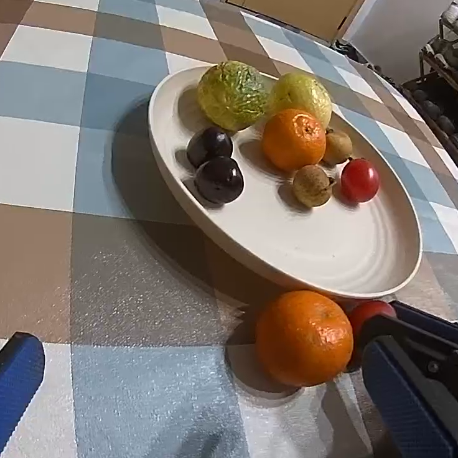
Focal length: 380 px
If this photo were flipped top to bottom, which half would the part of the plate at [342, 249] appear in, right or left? right
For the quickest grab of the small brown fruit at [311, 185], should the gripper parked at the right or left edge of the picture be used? right
